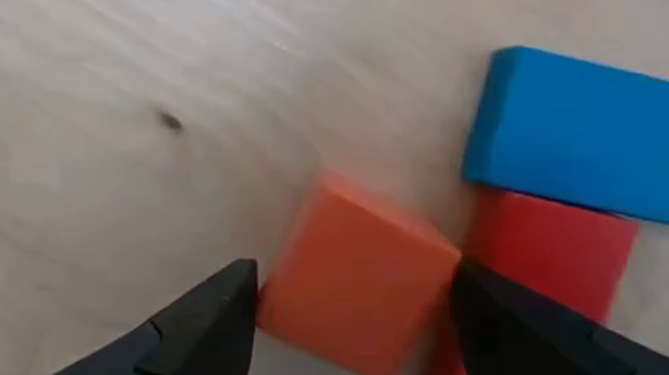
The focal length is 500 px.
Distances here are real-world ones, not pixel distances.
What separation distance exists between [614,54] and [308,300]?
0.09 meters

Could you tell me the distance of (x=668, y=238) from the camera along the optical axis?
0.413ft

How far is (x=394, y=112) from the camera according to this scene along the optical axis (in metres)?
0.12

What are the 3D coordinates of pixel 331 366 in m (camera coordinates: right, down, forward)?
(-0.001, 0.046, 0.127)

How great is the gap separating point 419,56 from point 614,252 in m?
0.06

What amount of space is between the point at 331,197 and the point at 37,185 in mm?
74

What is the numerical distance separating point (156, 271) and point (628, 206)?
4.25 inches

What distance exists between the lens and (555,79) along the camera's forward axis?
0.10m

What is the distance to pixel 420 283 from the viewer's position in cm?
9.4

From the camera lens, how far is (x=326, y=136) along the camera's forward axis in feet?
0.39

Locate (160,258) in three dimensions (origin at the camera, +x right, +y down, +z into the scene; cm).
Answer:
(-4.2, 1.7, 12.0)

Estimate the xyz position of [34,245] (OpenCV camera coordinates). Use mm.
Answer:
(-73, 14, 118)

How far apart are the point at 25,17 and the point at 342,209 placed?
0.09 meters

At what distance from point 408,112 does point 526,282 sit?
4.6 centimetres

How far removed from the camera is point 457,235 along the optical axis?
0.403ft

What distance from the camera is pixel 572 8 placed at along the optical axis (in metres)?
0.12

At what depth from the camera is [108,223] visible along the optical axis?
118 millimetres

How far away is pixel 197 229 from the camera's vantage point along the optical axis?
0.12 metres
